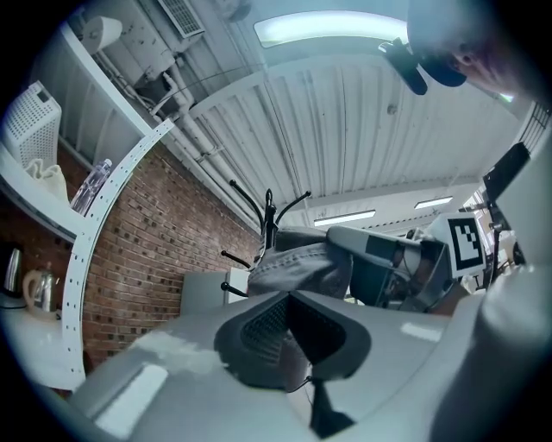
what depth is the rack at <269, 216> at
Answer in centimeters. 25.7
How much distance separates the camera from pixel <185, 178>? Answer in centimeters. 118.7
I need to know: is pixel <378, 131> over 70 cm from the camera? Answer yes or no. Yes
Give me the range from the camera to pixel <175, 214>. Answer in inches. 40.7
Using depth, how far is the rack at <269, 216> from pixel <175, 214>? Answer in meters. 1.228
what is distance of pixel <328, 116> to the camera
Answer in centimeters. 108.8
